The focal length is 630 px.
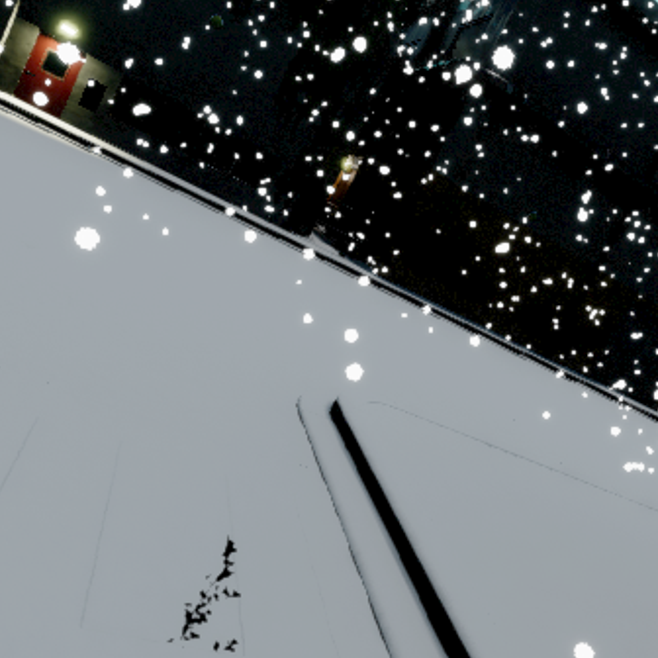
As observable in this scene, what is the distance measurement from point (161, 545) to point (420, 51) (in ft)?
115

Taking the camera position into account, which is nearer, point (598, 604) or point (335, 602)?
point (335, 602)

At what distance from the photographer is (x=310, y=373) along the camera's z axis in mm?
8949

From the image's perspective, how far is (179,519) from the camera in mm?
4260

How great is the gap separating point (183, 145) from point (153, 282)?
47.8 feet

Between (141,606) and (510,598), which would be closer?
(141,606)

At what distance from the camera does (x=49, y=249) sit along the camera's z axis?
8.72 meters

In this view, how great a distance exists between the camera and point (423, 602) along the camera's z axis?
4416 millimetres

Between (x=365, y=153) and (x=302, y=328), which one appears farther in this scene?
(x=365, y=153)

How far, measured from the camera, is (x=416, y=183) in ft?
87.4

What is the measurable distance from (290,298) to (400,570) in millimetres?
9288

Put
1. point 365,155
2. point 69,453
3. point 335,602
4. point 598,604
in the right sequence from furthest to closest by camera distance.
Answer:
point 365,155 > point 598,604 > point 69,453 > point 335,602

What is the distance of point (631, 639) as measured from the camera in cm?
495

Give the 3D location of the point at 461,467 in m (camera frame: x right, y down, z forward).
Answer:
(1.57, 1.60, 7.17)

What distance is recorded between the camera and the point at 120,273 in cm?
923

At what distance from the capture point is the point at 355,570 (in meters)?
4.62

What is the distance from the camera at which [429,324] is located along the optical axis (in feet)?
70.9

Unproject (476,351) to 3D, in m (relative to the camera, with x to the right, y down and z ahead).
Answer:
(5.09, 0.75, 20.77)

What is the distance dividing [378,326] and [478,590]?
37.7ft

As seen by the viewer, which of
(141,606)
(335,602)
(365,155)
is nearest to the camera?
(141,606)

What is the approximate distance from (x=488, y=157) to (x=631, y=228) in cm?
817

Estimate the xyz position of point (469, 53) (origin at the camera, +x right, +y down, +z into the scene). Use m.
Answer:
(6.72, -13.02, 28.88)

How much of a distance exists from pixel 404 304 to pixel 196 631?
20.6 meters
